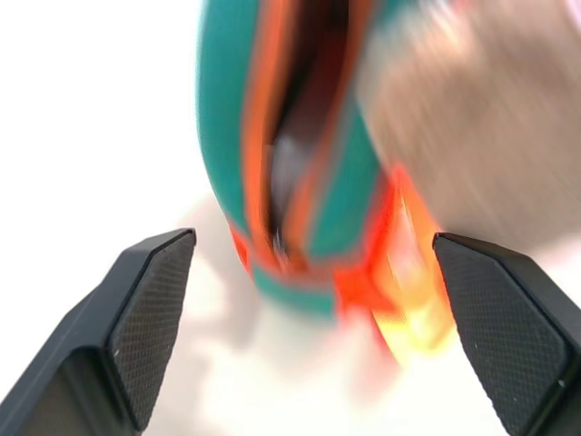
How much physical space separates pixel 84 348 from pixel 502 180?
0.090m

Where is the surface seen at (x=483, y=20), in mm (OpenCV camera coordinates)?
(39, -40, 71)

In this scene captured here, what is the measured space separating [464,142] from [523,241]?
3.0 centimetres

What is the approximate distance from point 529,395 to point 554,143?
5.0 cm

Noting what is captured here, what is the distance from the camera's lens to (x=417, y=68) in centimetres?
7.9

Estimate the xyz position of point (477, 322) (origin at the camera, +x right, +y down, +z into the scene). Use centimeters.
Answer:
(4.4, 2.4, 8.3)

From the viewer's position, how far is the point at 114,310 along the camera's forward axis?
0.208ft

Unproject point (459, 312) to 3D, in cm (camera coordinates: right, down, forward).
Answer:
(4.3, 2.4, 9.1)

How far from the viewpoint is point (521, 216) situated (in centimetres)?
8.4

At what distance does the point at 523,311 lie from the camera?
67mm

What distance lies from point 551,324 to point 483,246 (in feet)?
0.088

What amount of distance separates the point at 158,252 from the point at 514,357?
0.251 ft

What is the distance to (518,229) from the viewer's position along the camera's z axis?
0.086m

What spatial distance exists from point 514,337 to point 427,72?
0.058 metres

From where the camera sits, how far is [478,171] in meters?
0.083

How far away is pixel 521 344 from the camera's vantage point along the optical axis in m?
0.067

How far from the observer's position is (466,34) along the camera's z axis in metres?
0.073

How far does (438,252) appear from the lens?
3.91 inches
